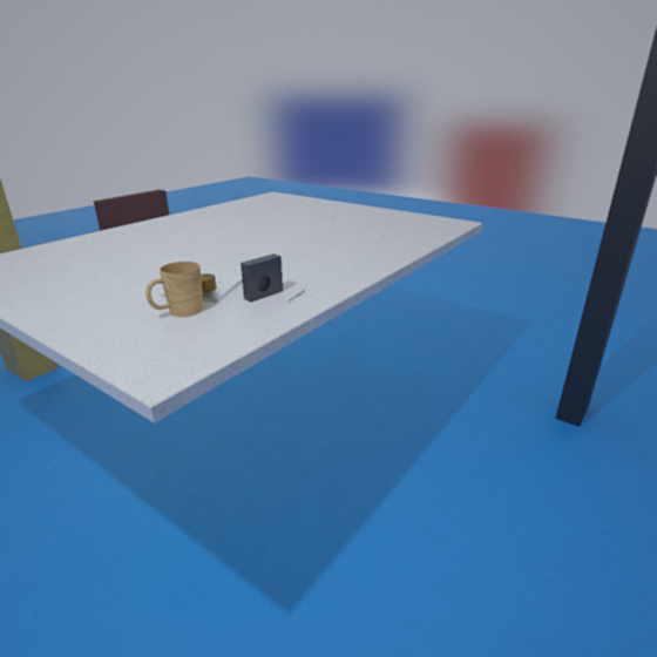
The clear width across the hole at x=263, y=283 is 3.5 centimeters.
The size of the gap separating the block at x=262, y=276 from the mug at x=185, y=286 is 8.1 centimeters.
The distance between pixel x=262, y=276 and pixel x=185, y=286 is 16.7 centimeters.
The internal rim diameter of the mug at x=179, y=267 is 7.1 centimeters.
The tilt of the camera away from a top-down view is 63 deg.
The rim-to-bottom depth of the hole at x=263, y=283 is 1.0 centimeters.
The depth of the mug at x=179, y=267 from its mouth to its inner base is 8.8 centimeters.
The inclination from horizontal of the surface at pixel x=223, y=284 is 2 deg.
